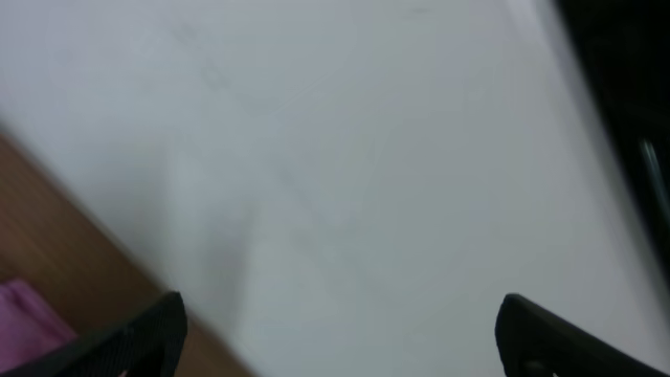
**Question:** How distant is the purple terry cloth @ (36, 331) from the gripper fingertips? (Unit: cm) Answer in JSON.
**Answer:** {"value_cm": 20.6}

